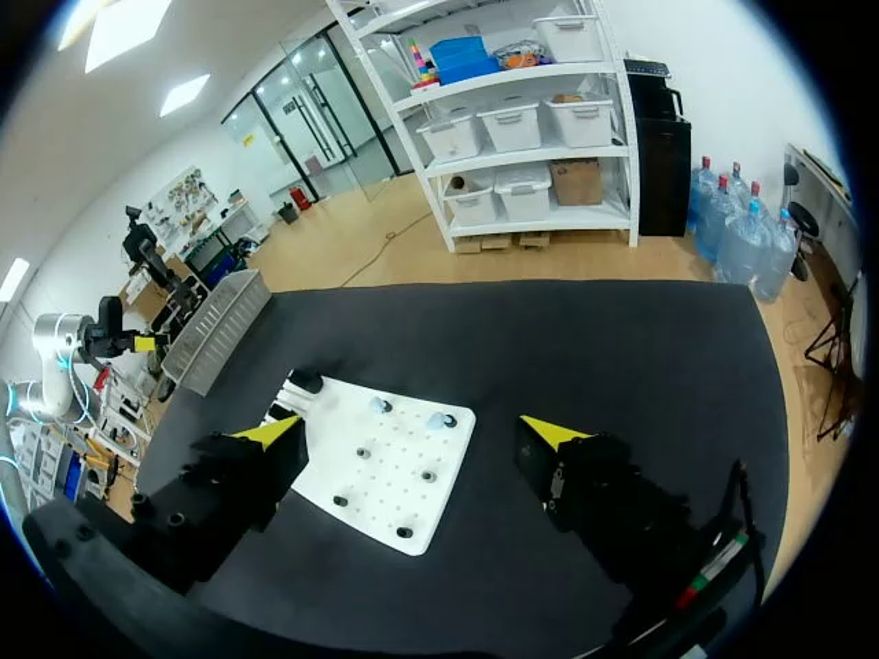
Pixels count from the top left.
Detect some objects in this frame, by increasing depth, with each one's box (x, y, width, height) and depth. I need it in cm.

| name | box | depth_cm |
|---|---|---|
| white perforated board | [276, 378, 199, 178] | 27.0 |
| gray plastic basket | [162, 270, 109, 125] | 48.2 |
| white storage bin | [544, 93, 69, 54] | 88.9 |
| white storage bin | [478, 96, 63, 56] | 107.9 |
| white metal shelf | [424, 137, 205, 40] | 108.7 |
| white storage bin | [416, 107, 66, 54] | 123.2 |
| white metal shelf | [450, 194, 180, 44] | 127.4 |
| brown cardboard box | [551, 158, 52, 48] | 129.7 |
| white storage bin | [494, 162, 57, 60] | 133.1 |
| white storage bin | [444, 178, 56, 49] | 152.4 |
| black trash can | [277, 202, 21, 23] | 377.0 |

